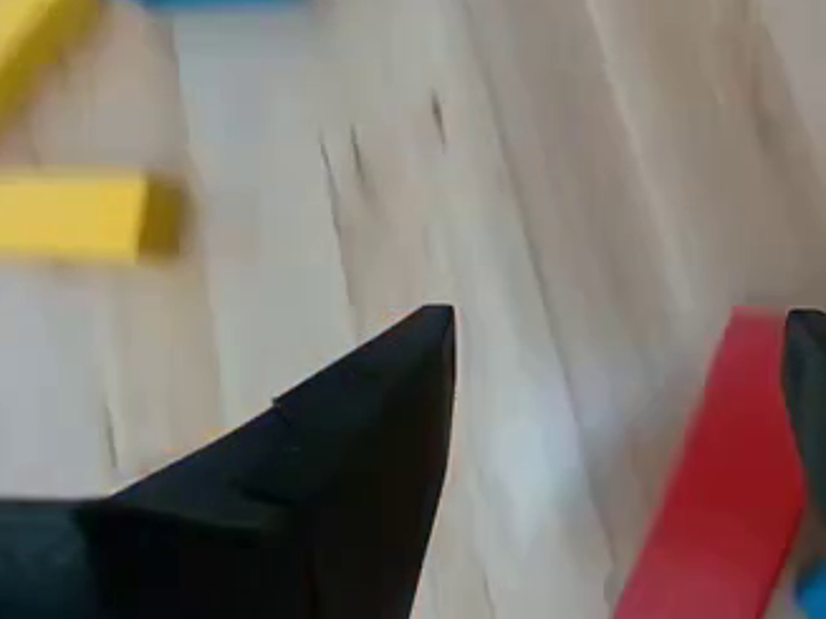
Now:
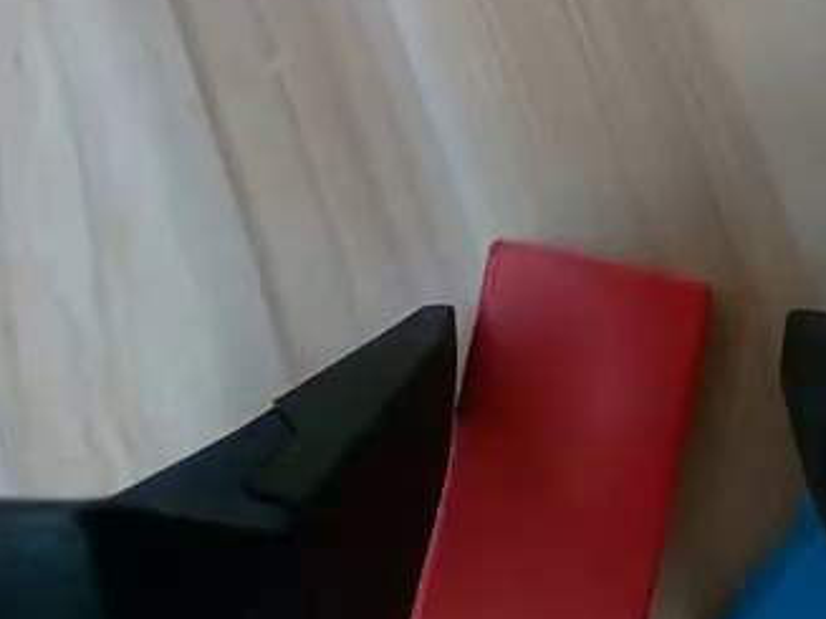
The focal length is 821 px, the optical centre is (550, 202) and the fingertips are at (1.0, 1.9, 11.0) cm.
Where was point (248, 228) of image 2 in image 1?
[558, 342]
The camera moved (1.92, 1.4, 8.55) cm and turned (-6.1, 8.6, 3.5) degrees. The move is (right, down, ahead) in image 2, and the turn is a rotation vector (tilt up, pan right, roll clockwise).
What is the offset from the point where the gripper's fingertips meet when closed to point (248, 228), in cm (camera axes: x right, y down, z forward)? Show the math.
In image 1: (558, 342)
Lens distortion: small
Corrected for the turn = (558, 342) rotated by (6.1, -8.6, -3.5) degrees = (441, 257)
Parallax in x = 441 - 248 = 193 px
Pixels from centre = 441 - 550 = -109 px
Depth = (focal length · move right - pixels from centre · move ahead) / parallax = (821 · 1.92 - (-109) · 8.55) / 193 = (1576.32 - (-931.95)) / 193 = 2508.27 / 193 = 13.0 cm
Right of the camera = (x - centre x) · depth / focal length = (248 - 550) · 13.0 / 821 = -4.8 cm
Down from the camera = (y - centre y) · depth / focal length = (228 - 202) · 13.0 / 821 = 0.4 cm
Offset = (right, down, depth) - fingertips = (-4.8, 0.4, 13.0) - (1.0, 1.9, 11.0) = (-5.8, -1.5, 2.0) cm
Is that point where the fingertips would close? no
